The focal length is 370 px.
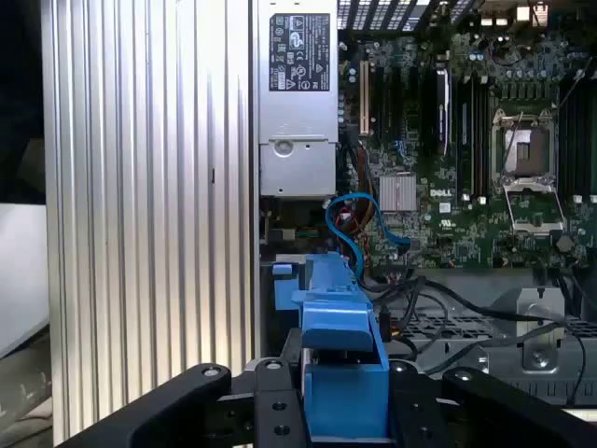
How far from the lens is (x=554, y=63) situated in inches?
17.34

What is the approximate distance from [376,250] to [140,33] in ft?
1.334

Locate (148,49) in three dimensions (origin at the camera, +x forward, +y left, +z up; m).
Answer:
(0.469, 0.191, 0.231)

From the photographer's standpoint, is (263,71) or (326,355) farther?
(263,71)

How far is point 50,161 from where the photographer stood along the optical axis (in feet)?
1.559

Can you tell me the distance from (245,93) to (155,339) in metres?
0.338

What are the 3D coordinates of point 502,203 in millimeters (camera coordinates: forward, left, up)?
(451, -251, 31)

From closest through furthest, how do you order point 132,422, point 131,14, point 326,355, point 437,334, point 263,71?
point 132,422
point 326,355
point 263,71
point 437,334
point 131,14

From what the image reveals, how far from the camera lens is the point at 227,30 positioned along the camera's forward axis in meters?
0.468

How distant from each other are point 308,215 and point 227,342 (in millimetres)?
197

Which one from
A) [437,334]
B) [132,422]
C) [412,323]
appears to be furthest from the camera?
[412,323]

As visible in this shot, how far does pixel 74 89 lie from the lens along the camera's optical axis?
0.473 meters

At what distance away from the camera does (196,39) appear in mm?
469

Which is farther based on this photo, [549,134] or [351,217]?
[549,134]

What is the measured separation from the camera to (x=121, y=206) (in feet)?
1.563

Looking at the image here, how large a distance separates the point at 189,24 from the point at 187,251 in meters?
0.290

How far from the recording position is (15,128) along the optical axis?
0.537 m

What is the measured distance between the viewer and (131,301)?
47.7cm

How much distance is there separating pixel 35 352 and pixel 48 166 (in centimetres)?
25.5

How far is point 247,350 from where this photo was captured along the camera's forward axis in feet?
1.573

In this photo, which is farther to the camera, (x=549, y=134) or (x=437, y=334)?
(x=549, y=134)

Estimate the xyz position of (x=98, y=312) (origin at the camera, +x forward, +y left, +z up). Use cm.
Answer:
(47.8, 26.0, -10.8)

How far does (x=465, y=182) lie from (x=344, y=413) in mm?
397
